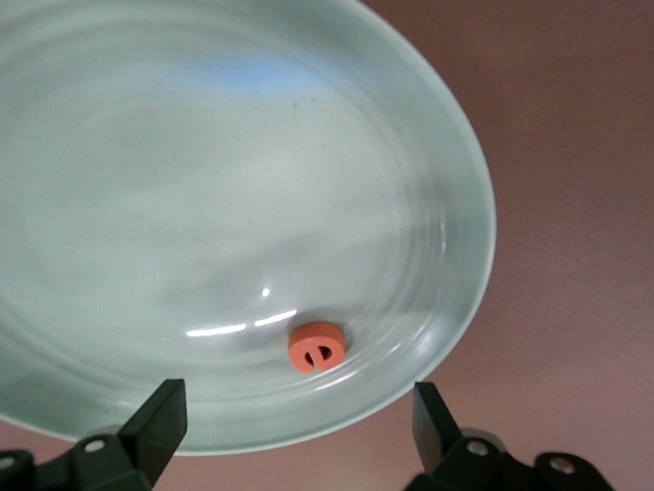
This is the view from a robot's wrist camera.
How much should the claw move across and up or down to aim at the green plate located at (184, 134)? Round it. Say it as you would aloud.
Left by three centimetres and up by ten centimetres
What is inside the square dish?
The dish is round, not square; a small orange object is in it.
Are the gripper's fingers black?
Yes, they're black.
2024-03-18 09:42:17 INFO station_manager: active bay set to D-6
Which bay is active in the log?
D-6
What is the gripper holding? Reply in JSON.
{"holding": null}
